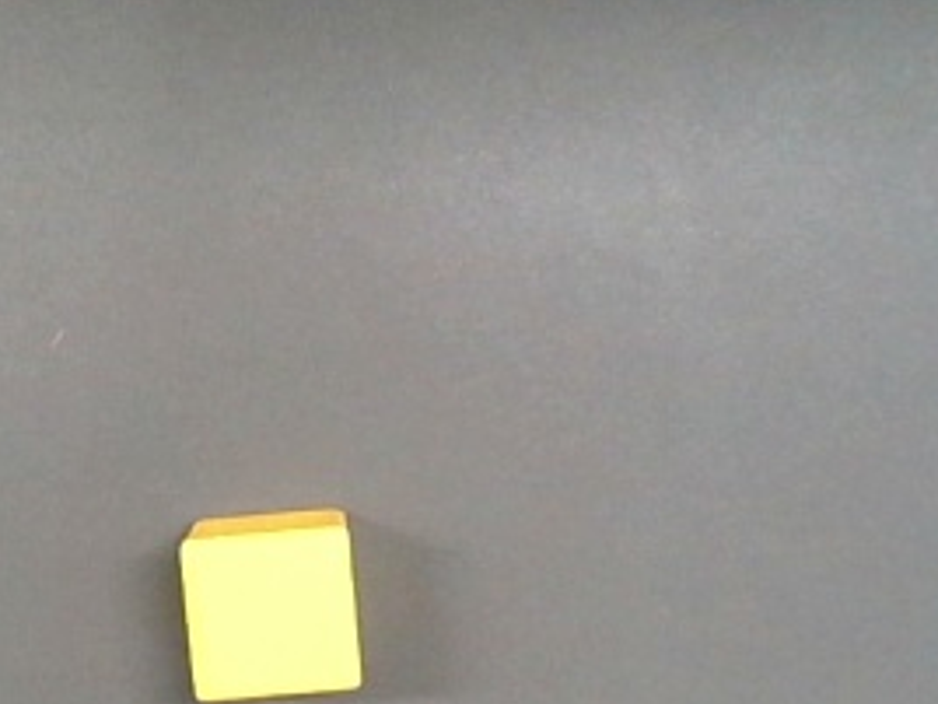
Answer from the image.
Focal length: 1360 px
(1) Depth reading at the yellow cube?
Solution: About 0.403 meters
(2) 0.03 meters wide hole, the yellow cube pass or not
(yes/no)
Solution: No
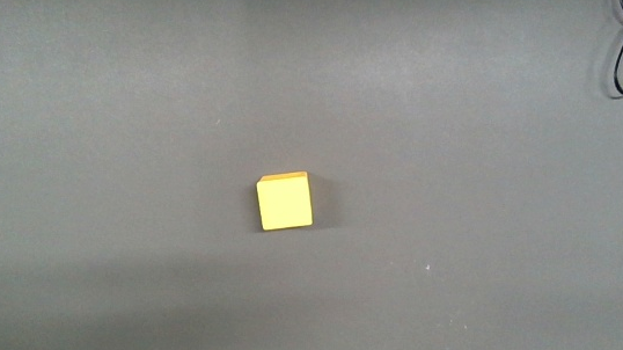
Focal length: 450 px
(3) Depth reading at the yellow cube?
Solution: About 0.447 meters
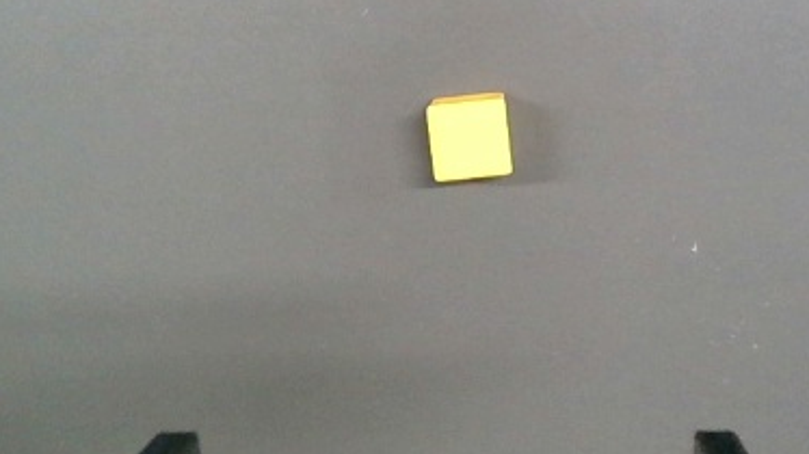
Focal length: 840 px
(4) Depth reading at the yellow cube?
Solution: About 0.536 meters
